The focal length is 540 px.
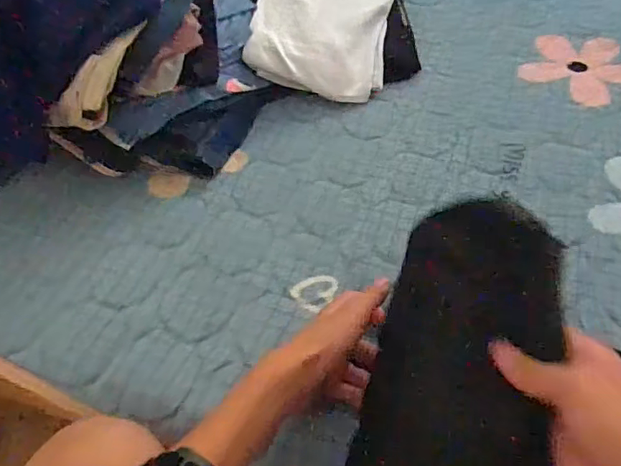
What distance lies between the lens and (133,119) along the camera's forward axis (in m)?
0.57

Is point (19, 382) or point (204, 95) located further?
point (204, 95)

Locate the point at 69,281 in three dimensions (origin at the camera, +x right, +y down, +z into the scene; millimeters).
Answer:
(-223, 44, 522)

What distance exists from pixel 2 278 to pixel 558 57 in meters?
0.69

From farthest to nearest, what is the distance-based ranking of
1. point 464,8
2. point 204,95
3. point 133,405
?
point 464,8, point 204,95, point 133,405

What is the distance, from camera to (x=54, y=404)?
466 millimetres

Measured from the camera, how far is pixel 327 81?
631mm

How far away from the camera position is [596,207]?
1.758 feet

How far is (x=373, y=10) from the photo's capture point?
694mm

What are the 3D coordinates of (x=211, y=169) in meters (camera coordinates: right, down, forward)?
(-0.108, -0.070, 0.596)

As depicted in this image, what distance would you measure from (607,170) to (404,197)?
0.22 m

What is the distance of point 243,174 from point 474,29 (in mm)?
394

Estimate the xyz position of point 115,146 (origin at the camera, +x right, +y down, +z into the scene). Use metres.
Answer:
(-0.207, -0.093, 0.588)

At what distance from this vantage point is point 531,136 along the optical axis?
1.898 ft

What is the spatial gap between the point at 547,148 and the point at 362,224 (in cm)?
21.9

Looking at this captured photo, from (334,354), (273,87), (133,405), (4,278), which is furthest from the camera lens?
(273,87)

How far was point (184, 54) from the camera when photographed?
0.57m

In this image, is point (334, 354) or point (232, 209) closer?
point (334, 354)

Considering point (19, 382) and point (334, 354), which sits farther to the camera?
point (19, 382)

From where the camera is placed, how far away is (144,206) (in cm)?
57.0

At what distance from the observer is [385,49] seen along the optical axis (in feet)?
2.22

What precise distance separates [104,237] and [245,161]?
16.6cm

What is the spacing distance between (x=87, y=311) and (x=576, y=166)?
500mm
